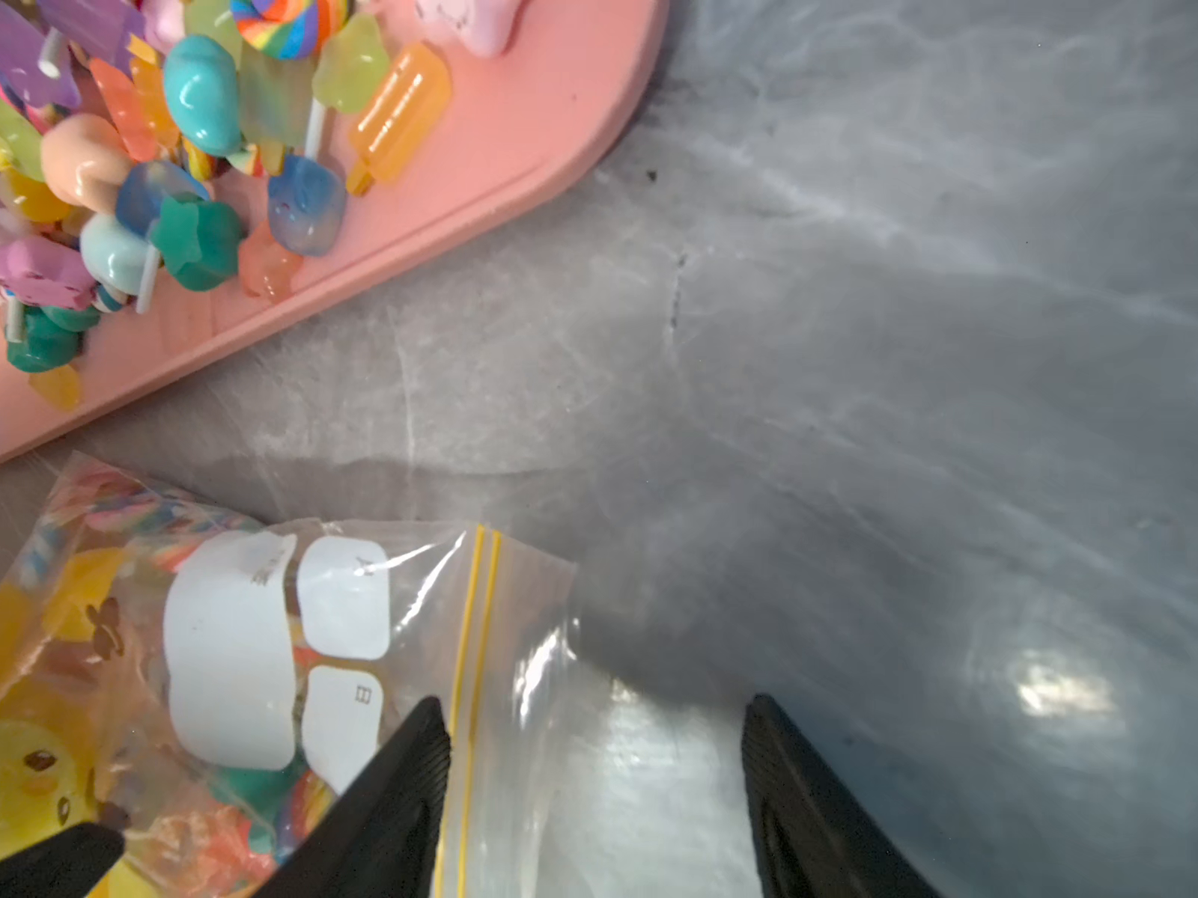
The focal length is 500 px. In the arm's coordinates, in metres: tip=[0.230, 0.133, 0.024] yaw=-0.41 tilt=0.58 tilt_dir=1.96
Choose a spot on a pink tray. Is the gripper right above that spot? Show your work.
Pink tray: pixel (543, 104)
Going straight down, the gripper lands at: (628, 684)
Offset right in the picture: about -0.018 m
Offset up in the picture: about 0.113 m
Picture right, in the arm's axes = (cos(yaw), sin(yaw)) = (cos(-0.41), sin(-0.41)) = (0.917, -0.399)
Picture up, in the arm's axes = (-sin(yaw), cos(yaw)) = (0.399, 0.917)
Move = offset right * picture right + offset up * picture up = -0.018 * (0.917, -0.399) + 0.113 * (0.399, 0.917) = (0.029, 0.111) m
Target = tip + move = (0.230, 0.133) + (0.029, 0.111) = (0.259, 0.244) m
Distance to move = sqrt(0.029^2 + 0.111^2) = 0.115 m
Lined up (within 0.02 m)? 0.115 >= 0.02, so no
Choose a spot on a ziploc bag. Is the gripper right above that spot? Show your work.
Ziploc bag: pixel (203, 656)
Going straight down, the gripper lands at: (628, 684)
Offset right in the picture: about -0.089 m
Offset up in the picture: about 0.003 m
Picture right, in the arm's axes = (cos(yaw), sin(yaw)) = (cos(-0.41), sin(-0.41)) = (0.917, -0.399)
Picture up, in the arm's axes = (-sin(yaw), cos(yaw)) = (0.399, 0.917)
Move = offset right * picture right + offset up * picture up = -0.089 * (0.917, -0.399) + 0.003 * (0.399, 0.917) = (-0.080, 0.038) m
Target = tip + move = (0.230, 0.133) + (-0.080, 0.038) = (0.150, 0.171) m
Distance to move = sqrt((-0.080)^2 + 0.038^2) = 0.089 m
Lined up (within 0.02 m)? 0.089 >= 0.02, so no
